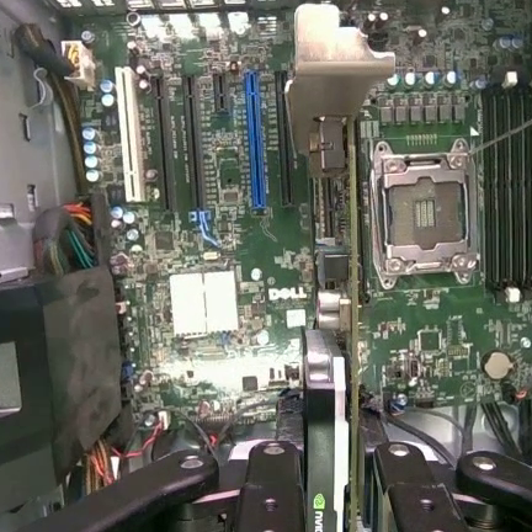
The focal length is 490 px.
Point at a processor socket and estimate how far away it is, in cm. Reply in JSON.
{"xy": [424, 193], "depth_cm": 34.0}
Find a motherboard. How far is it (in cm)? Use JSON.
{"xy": [229, 257], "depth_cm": 33.7}
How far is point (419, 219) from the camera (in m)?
0.341
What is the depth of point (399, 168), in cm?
33.6
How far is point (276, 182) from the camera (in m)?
0.334
